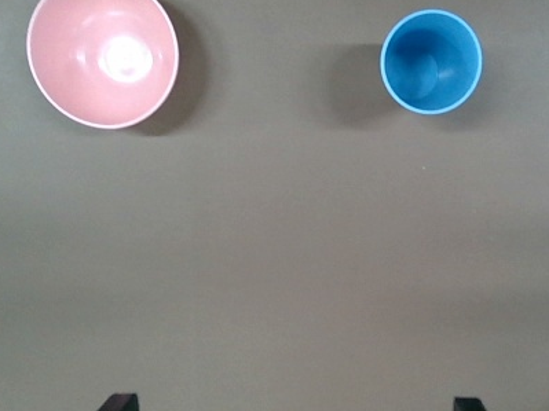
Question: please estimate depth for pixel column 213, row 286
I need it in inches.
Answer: 22.9 in

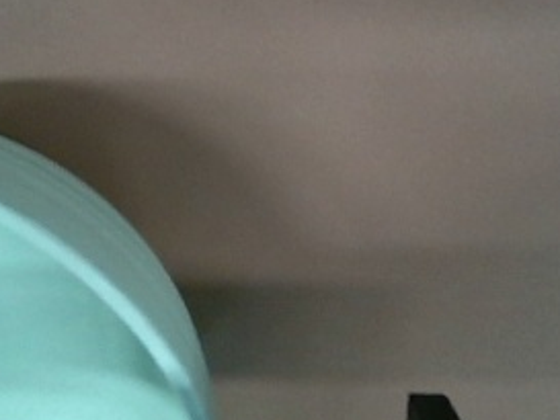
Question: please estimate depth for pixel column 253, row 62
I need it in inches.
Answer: 6.4 in

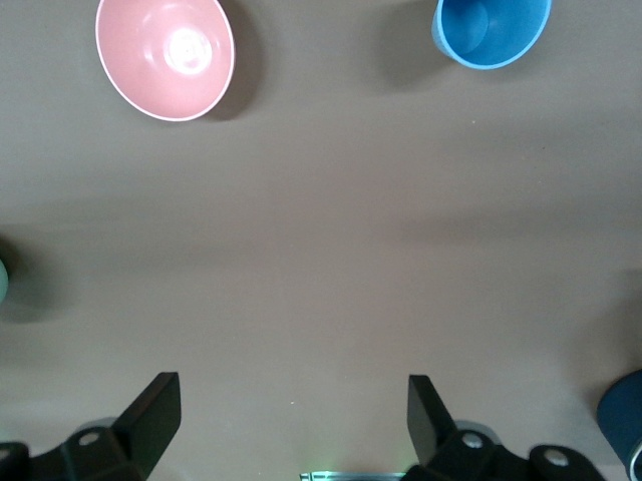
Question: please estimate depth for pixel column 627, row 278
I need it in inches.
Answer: 18.9 in

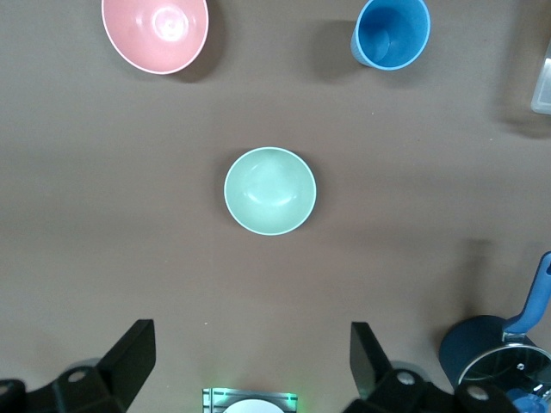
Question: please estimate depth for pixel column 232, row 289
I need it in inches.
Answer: 23.8 in

